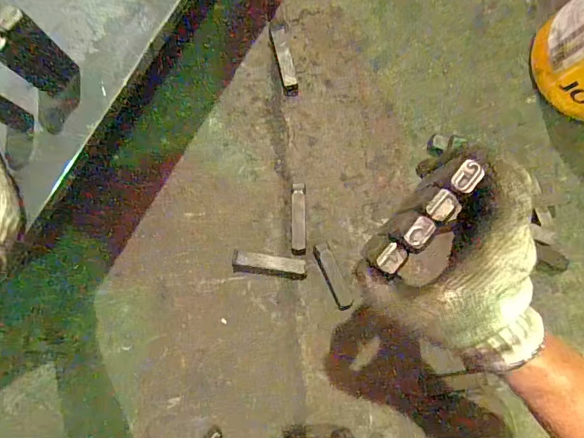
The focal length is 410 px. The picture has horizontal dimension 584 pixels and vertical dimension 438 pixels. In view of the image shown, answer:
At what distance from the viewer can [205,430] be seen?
51.3cm

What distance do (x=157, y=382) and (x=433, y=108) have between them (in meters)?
0.514

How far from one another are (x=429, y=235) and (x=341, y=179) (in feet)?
1.099

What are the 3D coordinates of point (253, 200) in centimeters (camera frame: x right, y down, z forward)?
(-5.0, -2.5, 54.3)

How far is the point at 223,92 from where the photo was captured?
548mm

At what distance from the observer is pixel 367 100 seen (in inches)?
22.34

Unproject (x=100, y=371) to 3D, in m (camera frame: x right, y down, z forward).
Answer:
(-0.238, 0.190, 0.519)

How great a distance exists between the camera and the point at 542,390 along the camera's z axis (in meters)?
0.278

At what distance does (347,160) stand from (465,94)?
7.60 inches

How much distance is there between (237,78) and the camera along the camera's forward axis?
55.1 cm

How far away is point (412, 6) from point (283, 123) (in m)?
0.253

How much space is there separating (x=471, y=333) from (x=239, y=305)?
1.078ft

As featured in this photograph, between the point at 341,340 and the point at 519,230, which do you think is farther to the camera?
the point at 341,340

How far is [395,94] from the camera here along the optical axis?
1.868 feet

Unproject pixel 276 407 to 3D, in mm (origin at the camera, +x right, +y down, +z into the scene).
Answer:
(-20, 239, 525)

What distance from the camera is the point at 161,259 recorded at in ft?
1.749

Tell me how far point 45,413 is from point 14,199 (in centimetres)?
30.3

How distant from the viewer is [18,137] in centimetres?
37.4

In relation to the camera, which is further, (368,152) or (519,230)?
(368,152)

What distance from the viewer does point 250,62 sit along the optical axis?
55.2 cm
